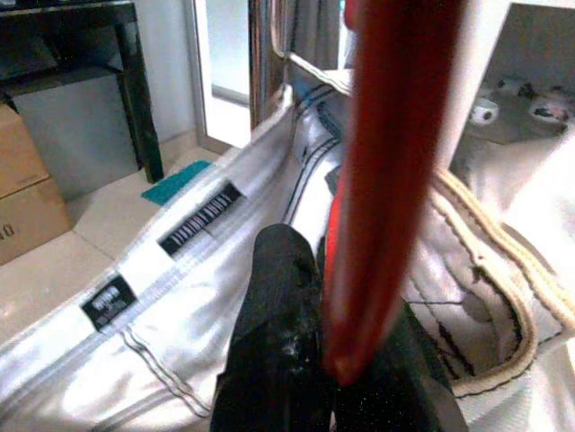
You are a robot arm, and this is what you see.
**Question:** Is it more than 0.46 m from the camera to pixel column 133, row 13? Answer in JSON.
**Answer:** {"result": true}

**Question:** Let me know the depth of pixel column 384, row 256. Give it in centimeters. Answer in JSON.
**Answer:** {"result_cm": 7}

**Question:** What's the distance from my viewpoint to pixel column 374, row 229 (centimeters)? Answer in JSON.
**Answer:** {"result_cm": 7}

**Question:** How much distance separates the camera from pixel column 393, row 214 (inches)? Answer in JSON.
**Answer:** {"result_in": 3}

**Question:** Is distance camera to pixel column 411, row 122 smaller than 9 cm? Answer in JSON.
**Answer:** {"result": true}

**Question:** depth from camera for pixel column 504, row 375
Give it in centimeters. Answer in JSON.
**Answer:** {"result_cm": 8}

